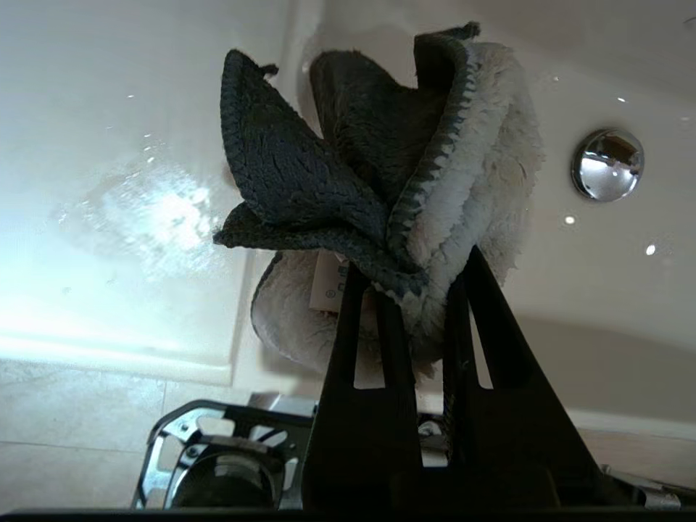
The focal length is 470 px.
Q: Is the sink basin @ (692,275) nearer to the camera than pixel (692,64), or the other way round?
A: pixel (692,64)
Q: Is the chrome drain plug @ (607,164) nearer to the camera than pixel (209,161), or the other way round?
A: pixel (209,161)
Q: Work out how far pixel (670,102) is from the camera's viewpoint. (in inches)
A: 16.6
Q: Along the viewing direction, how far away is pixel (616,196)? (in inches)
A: 16.8
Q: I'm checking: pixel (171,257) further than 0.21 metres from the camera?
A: yep
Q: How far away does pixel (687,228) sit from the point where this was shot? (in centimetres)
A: 44.9
